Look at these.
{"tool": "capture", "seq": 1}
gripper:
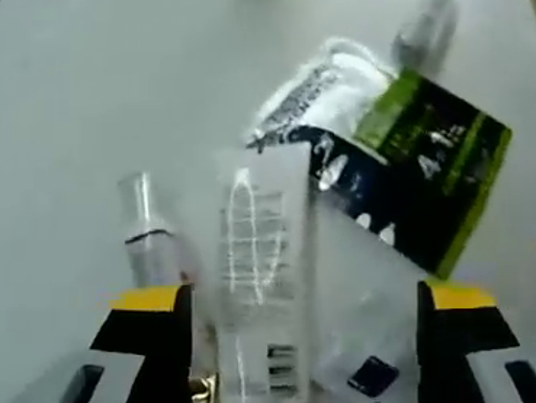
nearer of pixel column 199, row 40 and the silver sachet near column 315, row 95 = silver sachet near column 315, row 95
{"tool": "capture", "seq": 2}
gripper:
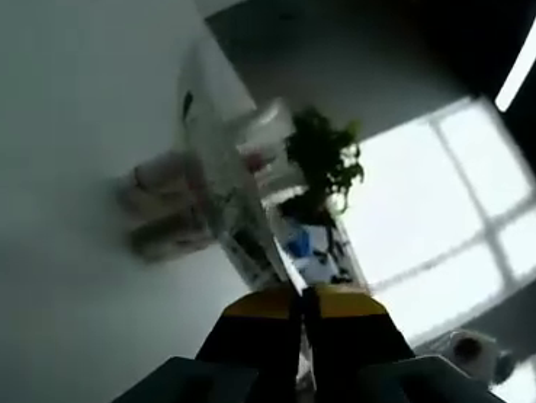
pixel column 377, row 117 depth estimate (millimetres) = 2436
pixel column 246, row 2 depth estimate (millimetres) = 2976
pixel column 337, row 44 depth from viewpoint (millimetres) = 2640
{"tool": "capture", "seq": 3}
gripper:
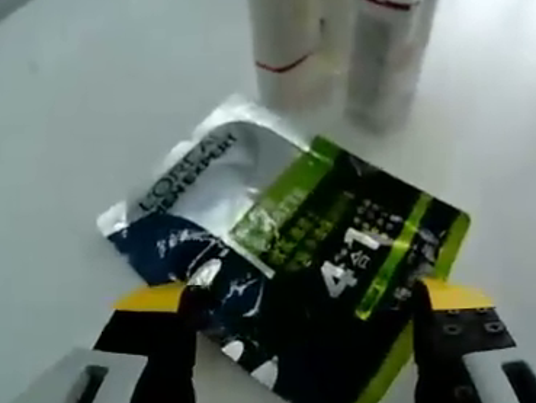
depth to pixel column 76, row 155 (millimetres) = 185
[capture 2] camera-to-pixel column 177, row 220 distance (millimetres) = 267
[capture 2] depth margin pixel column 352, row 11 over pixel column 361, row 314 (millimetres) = 2581
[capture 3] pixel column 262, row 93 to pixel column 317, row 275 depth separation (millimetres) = 53
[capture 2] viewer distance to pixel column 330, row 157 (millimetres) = 1022
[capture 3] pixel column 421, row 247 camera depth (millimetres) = 130
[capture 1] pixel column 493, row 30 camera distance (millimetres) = 196
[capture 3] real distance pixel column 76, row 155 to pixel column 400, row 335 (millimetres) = 219
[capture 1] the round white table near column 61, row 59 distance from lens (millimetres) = 271
